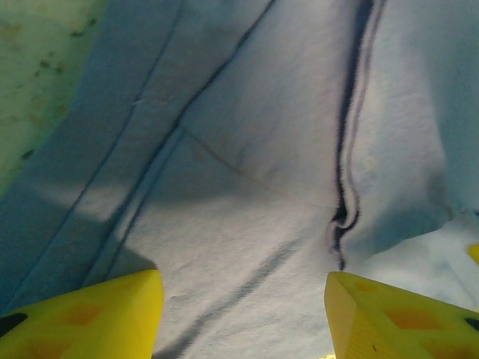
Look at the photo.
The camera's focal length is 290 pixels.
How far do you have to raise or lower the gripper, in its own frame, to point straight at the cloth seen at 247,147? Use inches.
The gripper's vertical error to the cloth seen at 247,147, expressed in its own frame, is 1.4in up.
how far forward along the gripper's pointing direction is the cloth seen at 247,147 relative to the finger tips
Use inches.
The remaining forward travel before the fingers are even with the cloth seen at 247,147 is 1.3in.
